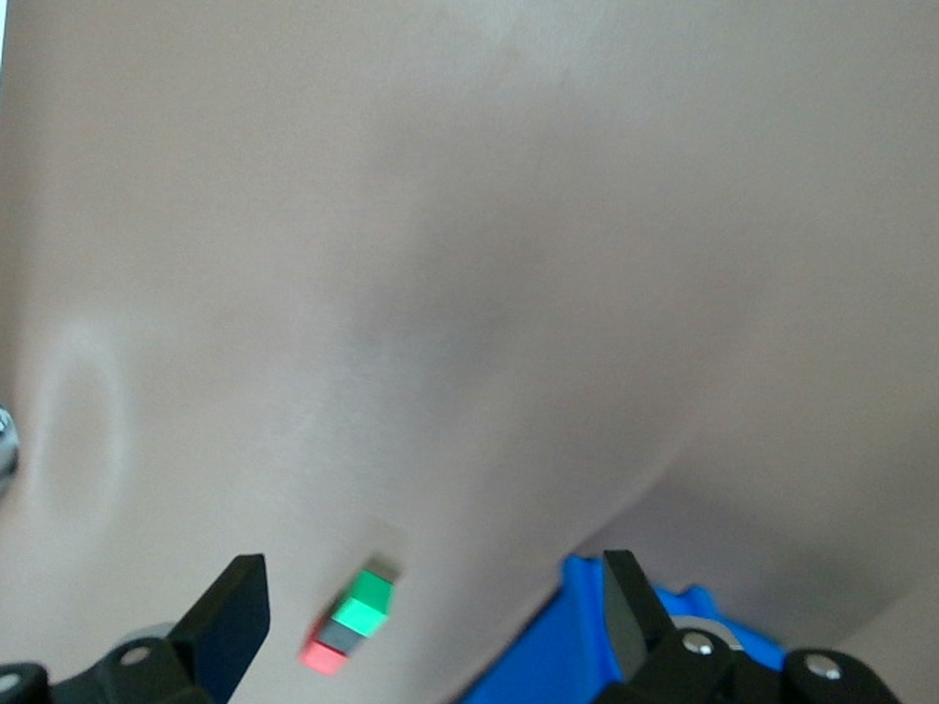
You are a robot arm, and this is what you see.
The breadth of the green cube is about 4.1 cm.
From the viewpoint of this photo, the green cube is 50.6 cm away.
